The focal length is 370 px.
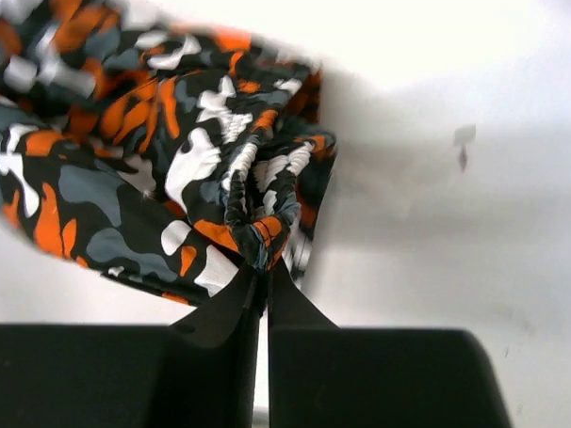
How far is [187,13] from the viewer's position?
0.252m

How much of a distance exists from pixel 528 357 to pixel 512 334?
23 millimetres

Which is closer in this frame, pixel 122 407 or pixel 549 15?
pixel 122 407

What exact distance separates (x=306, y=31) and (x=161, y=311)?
0.983 ft

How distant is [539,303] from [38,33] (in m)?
0.395

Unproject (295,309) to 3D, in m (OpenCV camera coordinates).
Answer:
(0.002, 0.023, 0.088)

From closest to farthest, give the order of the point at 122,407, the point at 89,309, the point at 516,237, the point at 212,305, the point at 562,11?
the point at 122,407 → the point at 212,305 → the point at 562,11 → the point at 516,237 → the point at 89,309

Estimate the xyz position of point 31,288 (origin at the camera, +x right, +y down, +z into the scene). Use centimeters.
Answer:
(-31.7, 9.3, 45.2)

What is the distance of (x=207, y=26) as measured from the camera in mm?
251

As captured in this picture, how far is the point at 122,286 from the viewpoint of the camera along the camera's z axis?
1.274 feet

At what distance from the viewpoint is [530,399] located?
0.912 ft

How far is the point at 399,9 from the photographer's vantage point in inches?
8.30

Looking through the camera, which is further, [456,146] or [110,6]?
[110,6]

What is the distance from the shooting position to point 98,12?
25.9 cm

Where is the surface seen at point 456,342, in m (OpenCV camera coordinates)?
(0.015, 0.012, 0.033)

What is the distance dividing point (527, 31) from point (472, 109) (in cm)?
4.5

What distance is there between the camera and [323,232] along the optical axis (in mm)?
283

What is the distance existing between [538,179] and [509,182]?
0.015 metres

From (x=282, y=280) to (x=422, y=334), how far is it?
0.079 meters

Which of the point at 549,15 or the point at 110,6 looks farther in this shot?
the point at 110,6

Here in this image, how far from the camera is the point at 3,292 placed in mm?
477

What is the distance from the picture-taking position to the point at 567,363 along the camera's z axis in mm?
258

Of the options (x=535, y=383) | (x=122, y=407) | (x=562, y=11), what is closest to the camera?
(x=122, y=407)
